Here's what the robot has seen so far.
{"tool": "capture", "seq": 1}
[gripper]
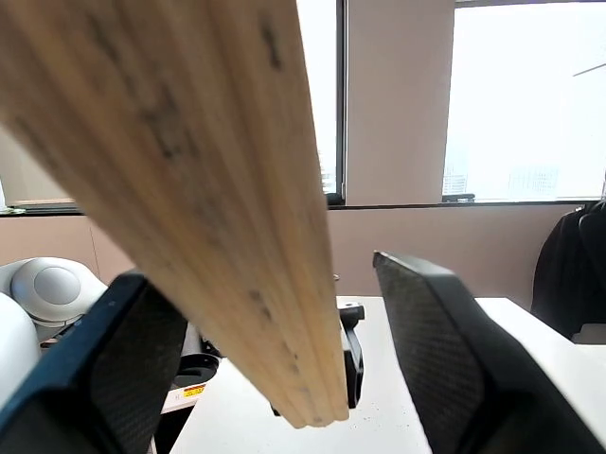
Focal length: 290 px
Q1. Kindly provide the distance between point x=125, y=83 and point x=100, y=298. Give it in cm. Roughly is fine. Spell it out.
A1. Five centimetres.

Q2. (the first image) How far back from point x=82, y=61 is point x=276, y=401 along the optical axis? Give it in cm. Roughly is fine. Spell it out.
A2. Seven centimetres.

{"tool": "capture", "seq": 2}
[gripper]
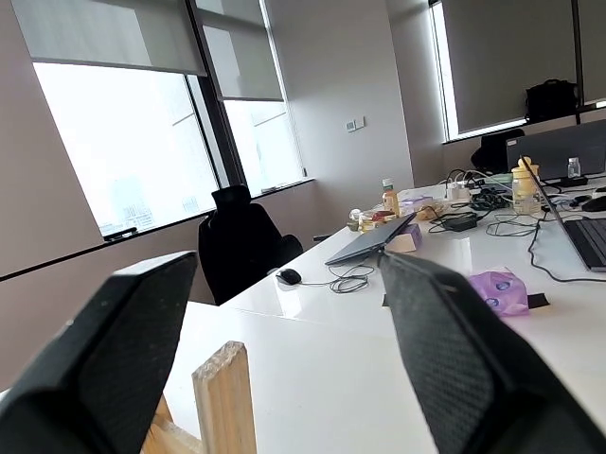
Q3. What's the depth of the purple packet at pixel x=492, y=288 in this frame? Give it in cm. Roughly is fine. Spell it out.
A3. Fifty centimetres.

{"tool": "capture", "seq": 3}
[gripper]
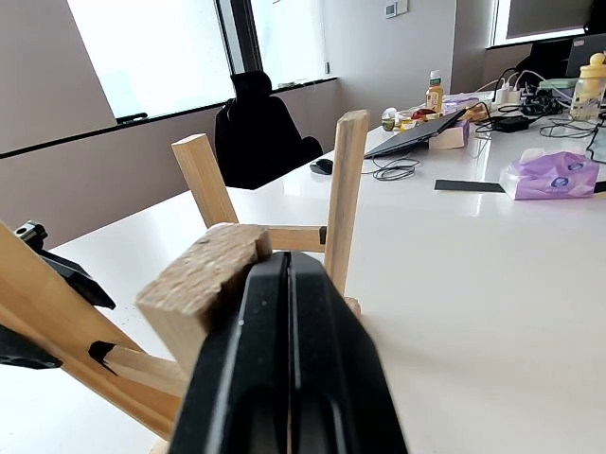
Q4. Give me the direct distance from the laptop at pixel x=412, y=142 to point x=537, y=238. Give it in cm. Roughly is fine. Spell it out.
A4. Fifty-two centimetres.

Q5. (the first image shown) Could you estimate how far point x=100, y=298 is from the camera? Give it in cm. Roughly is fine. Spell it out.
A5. Seven centimetres.

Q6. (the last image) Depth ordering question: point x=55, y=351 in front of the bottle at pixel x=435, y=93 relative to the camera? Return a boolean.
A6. True

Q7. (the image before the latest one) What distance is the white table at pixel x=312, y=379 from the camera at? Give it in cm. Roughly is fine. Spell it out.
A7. Forty-seven centimetres.

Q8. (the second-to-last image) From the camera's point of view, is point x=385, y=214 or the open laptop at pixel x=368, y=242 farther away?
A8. Point x=385, y=214.

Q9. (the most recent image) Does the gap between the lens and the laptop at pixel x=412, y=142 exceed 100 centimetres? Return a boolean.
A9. False

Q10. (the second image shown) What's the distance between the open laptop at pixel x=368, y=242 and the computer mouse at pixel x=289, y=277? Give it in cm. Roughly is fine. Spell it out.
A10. Twenty-eight centimetres.

